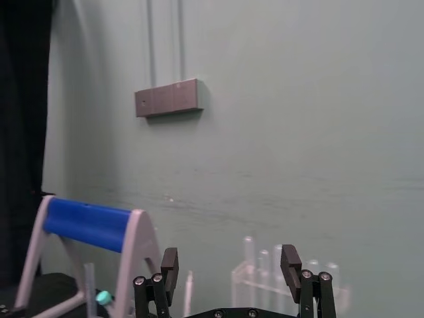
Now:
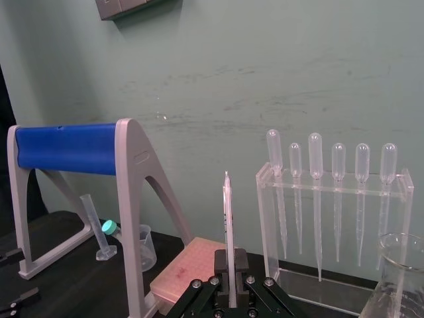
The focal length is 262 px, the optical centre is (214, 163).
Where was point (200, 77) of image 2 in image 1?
[206, 172]
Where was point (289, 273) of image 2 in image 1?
out of view
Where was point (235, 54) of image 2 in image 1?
[237, 160]
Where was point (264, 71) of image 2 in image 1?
[258, 177]
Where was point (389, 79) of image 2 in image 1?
[358, 201]
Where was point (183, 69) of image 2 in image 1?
[193, 163]
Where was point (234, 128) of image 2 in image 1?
[230, 220]
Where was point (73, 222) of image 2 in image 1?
[68, 287]
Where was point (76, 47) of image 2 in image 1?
[111, 131]
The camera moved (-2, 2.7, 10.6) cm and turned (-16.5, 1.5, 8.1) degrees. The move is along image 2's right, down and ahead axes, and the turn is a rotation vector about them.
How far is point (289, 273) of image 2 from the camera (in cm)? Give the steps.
In image 1: out of view, so can't triangulate
Estimated depth ~ 39.3 cm
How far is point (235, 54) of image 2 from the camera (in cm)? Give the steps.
In image 1: (237, 160)
Lens distortion: small
Corrected for the turn = (237, 160) rotated by (16.5, -1.5, -8.1) degrees = (225, 80)
Shift in y = 80 - 54 = 26 px
Pixels from centre = 80 - 163 = -83 px
Depth = (focal length * move down - pixels from centre * move ahead) / shift = (262 * 2.7 - (-83) * 10.6) / 26 = (707.4 - (-879.8)) / 26 = 1587.2 / 26 = 61.0 cm
